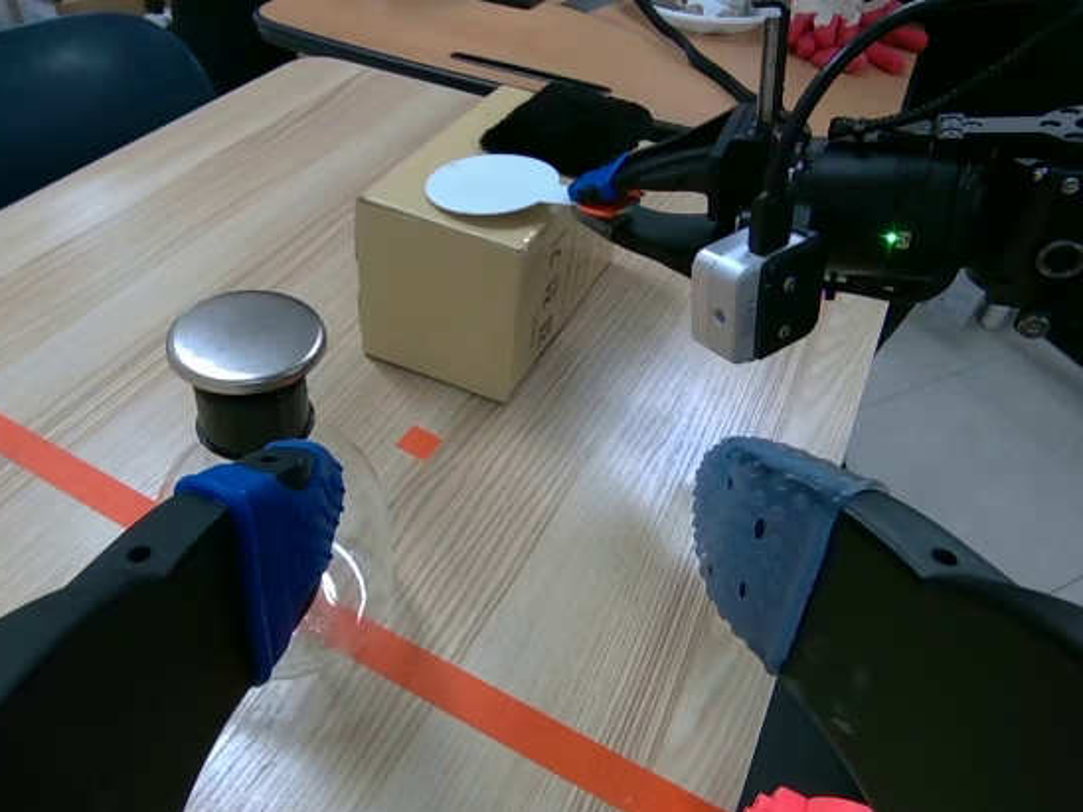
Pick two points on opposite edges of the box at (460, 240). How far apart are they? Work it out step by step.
Real size ≈ 13.2 cm
Edges: (401, 162), (543, 349)
Size in the image = √((543 − 401)² + (349 − 162)²) = 235 px
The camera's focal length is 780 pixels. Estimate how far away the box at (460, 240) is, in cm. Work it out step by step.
Distance from the camera = focal length × real size / size in the image = 780 × 13.2 / 235 = 43.8 cm
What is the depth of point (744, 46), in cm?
85.1
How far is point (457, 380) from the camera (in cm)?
45.0
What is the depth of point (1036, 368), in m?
1.72
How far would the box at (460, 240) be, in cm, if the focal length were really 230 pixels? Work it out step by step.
Distance from the camera = focal length × real size / size in the image = 230 × 13.2 / 235 = 12.9 cm
